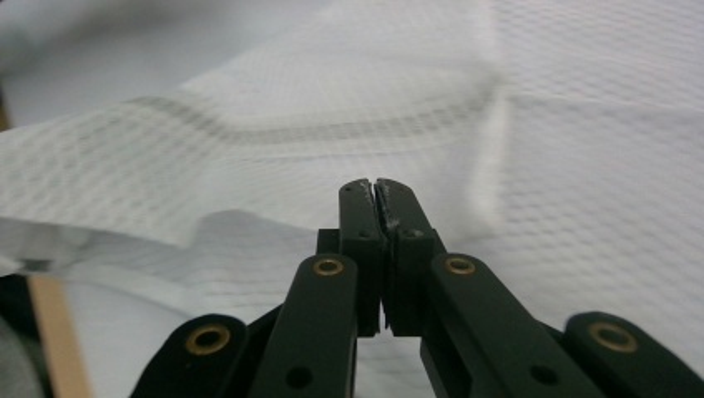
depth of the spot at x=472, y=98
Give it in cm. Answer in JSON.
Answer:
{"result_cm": 18.8}
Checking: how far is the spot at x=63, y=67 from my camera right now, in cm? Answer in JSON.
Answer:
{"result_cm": 30.9}
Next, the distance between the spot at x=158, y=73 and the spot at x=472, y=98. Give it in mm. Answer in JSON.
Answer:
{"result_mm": 227}
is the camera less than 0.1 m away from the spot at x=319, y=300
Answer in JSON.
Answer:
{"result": true}
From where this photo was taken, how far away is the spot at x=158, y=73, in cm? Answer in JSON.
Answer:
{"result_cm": 26.9}
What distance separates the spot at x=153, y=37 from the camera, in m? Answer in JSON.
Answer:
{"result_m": 0.294}
